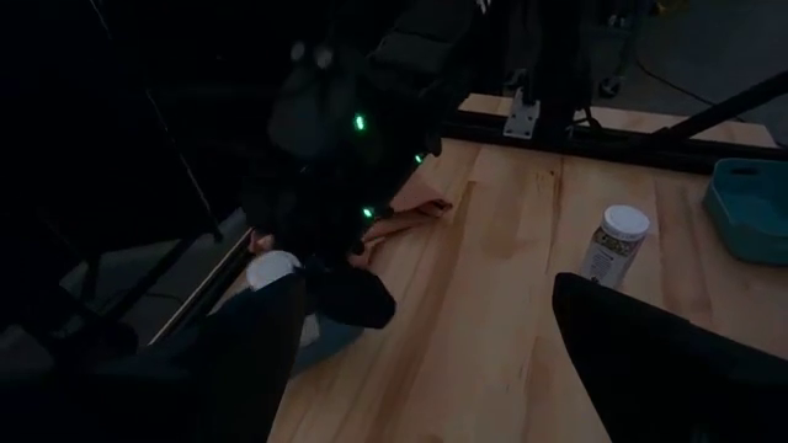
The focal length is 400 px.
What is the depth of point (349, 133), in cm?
24.2
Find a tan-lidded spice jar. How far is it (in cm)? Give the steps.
Position in the image: (619, 234)
Edge pixels: (593, 234), (636, 255)
Apparent size = sqrt((636 - 593)^2 + (255 - 234)^2) = 48 px
True size: about 4.9 cm
Distance from the camera = focal length * true size / apparent size = 400 * 4.9 / 48 = 40.8 cm
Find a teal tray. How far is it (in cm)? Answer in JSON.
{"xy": [745, 201], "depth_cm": 57.0}
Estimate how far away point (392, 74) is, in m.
0.293
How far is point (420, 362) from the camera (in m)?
0.434
